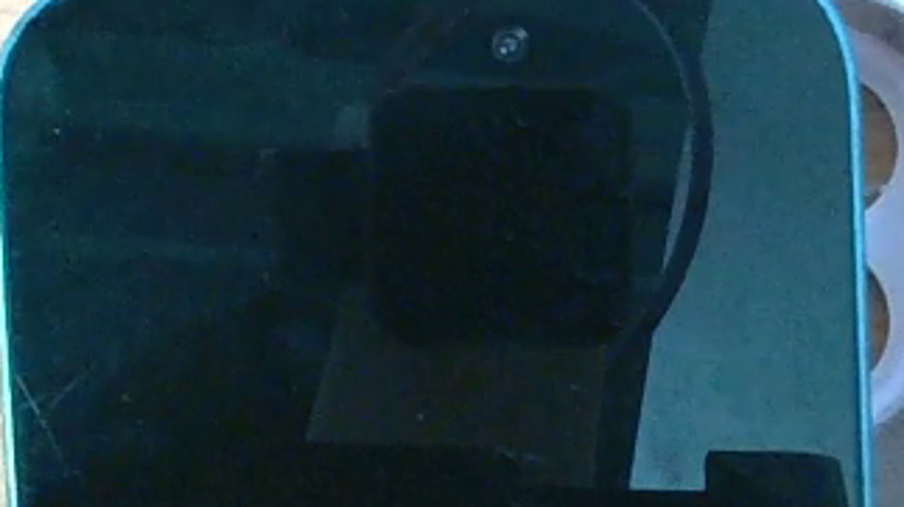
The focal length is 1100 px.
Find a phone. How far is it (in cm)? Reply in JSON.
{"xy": [429, 281], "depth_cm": 8.8}
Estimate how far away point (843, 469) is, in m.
0.09
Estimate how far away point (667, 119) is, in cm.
8.6
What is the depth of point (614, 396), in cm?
8.6
